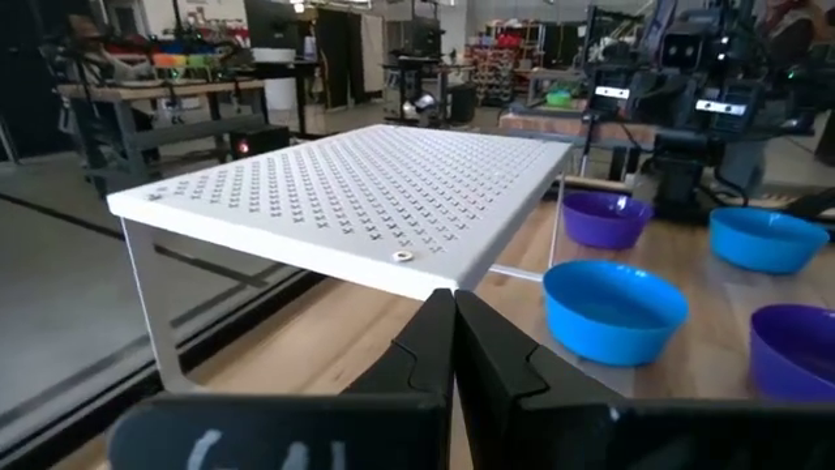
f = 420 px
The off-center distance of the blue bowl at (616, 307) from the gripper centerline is seven inches to the right.
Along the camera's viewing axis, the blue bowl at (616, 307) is sixteen inches out.
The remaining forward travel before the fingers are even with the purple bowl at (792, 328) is eight inches.
